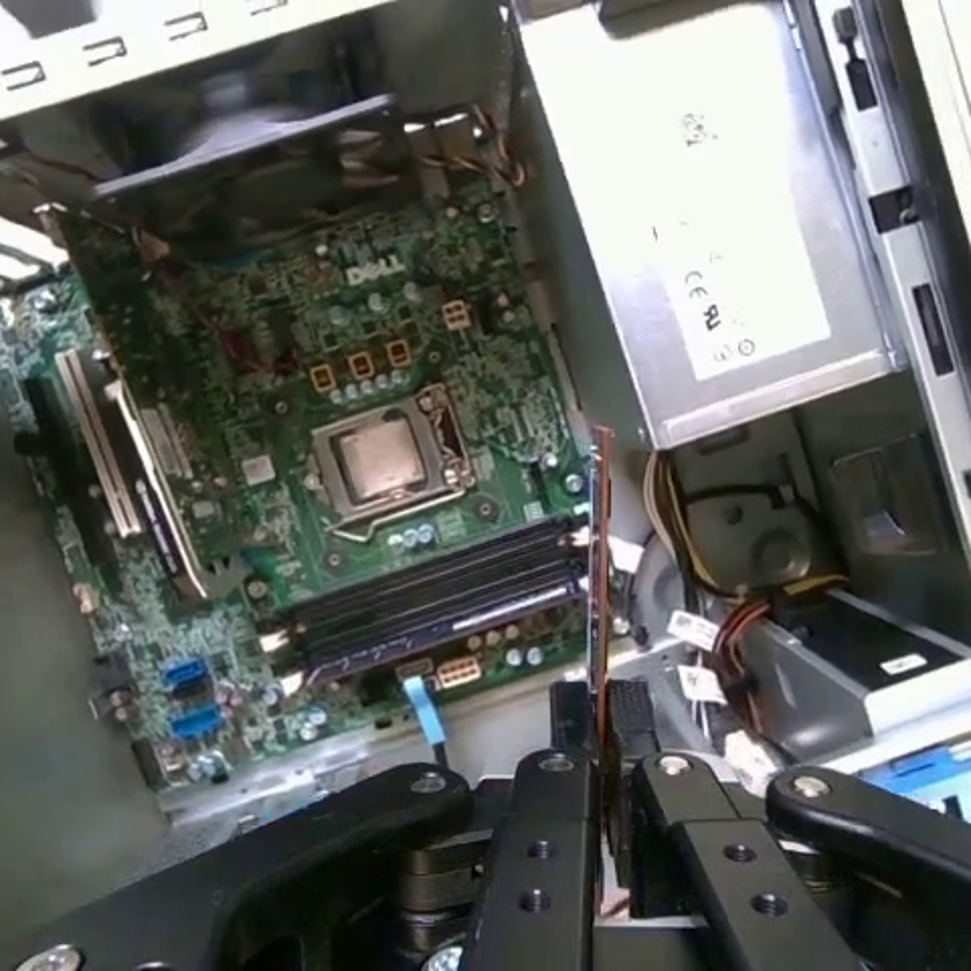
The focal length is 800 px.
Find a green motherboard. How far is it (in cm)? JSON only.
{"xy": [338, 399], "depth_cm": 36.6}
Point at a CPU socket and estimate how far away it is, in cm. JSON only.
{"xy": [387, 464], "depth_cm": 37.1}
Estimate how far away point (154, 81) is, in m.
0.215
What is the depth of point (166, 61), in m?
0.210
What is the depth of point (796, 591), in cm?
35.8
